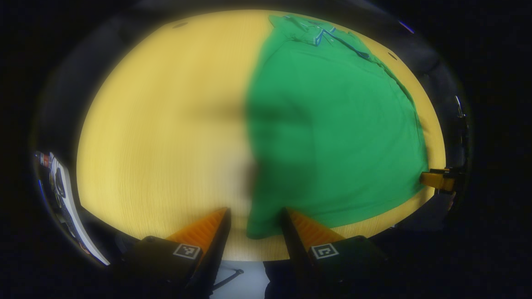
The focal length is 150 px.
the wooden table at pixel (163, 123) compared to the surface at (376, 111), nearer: The wooden table at pixel (163, 123).
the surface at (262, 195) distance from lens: 12.8cm.
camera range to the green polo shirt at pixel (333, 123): 15.3cm.
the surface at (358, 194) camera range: 13.5cm.
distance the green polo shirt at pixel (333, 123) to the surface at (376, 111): 9.8cm.
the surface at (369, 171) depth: 14.4cm.
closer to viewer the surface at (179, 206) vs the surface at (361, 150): The surface at (179, 206).
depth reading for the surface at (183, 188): 12.1cm.
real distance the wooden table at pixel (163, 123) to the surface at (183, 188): 8.6cm.
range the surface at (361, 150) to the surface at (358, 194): 6.0cm.
